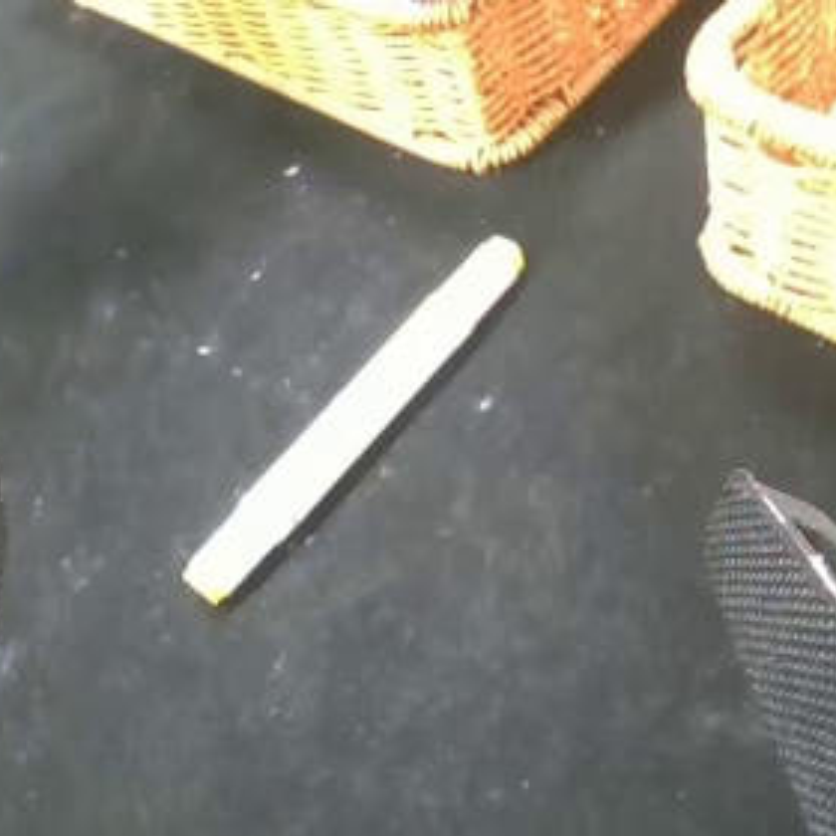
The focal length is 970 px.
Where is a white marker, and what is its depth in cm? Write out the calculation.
Position in the image: (306, 473)
Endpoints: (198, 590), (514, 243)
Apparent size = sqrt((514 - 198)^2 + (590 - 243)^2) = 469 px
Real size: about 15.4 cm
Distance = focal length * real size / apparent size = 970 * 15.4 / 469 = 31.9 cm
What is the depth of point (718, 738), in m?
0.230
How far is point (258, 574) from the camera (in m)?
0.310
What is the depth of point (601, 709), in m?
0.245
